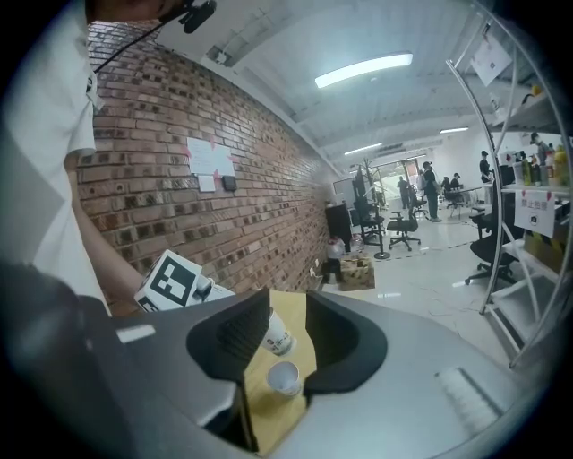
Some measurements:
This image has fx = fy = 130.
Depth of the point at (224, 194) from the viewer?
72 cm
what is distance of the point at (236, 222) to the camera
78 cm
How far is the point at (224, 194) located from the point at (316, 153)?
285 cm
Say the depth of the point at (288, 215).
132 cm
